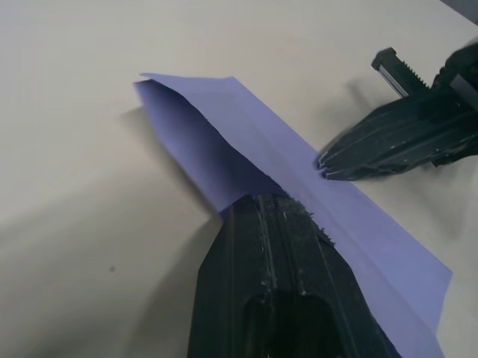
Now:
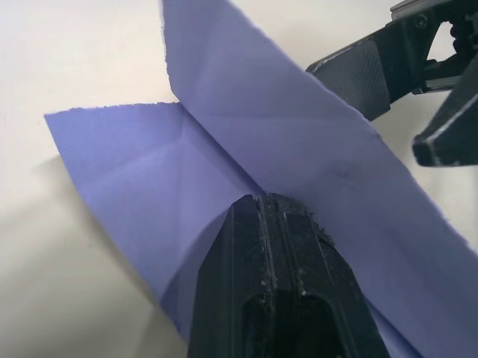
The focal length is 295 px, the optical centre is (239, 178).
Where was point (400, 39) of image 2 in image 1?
moved
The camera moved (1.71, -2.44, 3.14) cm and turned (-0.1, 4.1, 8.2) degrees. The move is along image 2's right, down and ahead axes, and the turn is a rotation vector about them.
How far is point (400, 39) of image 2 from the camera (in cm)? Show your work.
Same point in image 1: it moved, so can't triangulate
Depth by eye: about 11.1 cm
